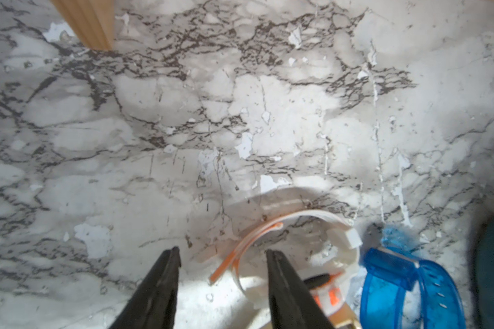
[INFO] TCP to the blue watch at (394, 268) along tool axis: 0.016 metres
[INFO] lateral correction for the blue watch: right
